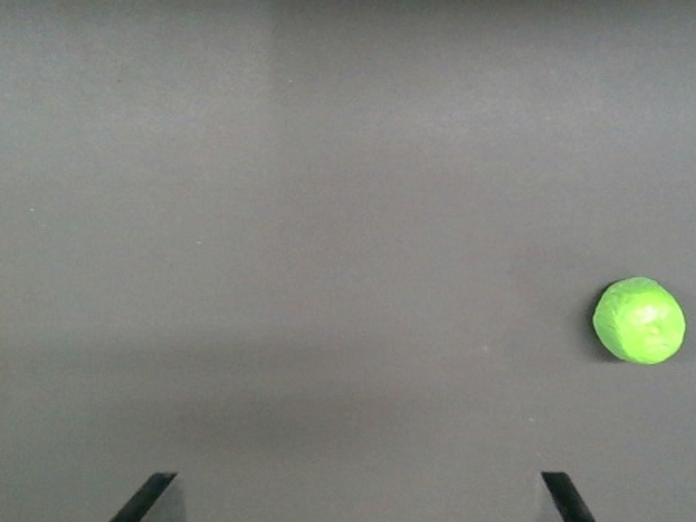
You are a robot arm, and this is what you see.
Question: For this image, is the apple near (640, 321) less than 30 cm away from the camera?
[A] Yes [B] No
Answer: B

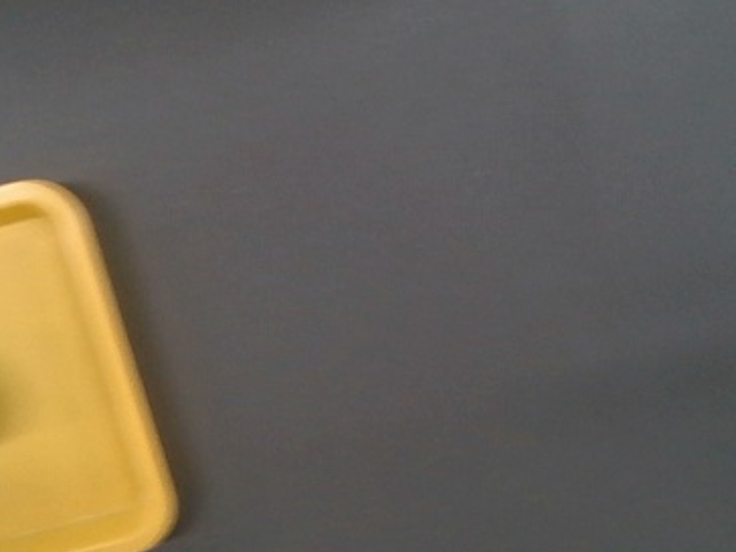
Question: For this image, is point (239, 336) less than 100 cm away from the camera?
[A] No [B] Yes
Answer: B

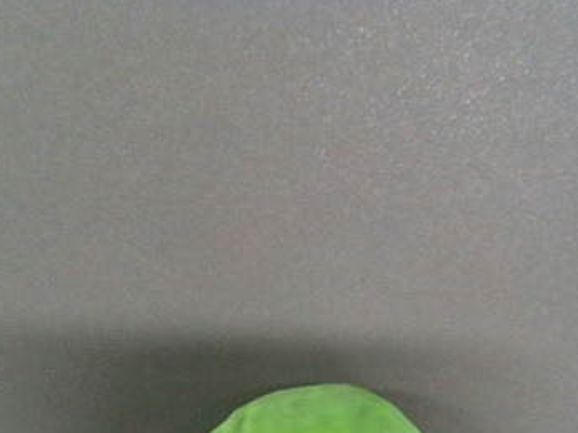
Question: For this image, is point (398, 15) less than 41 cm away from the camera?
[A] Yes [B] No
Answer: A

